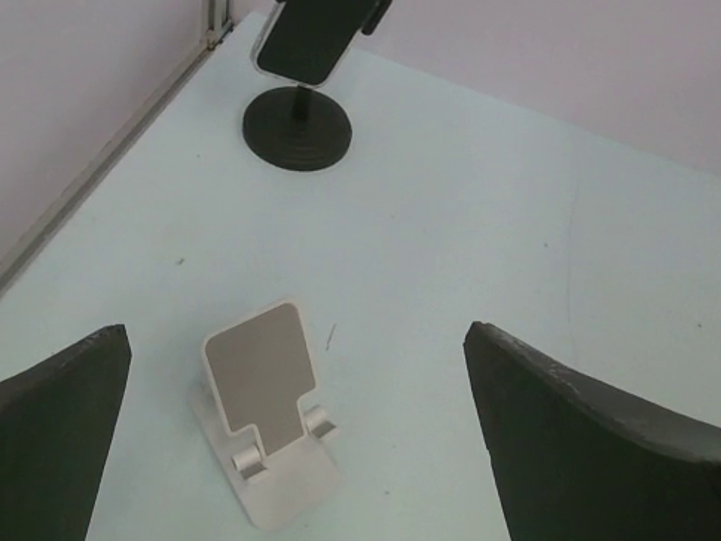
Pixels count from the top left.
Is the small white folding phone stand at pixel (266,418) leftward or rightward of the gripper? Left.
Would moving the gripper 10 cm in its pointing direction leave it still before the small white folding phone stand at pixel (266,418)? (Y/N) N.
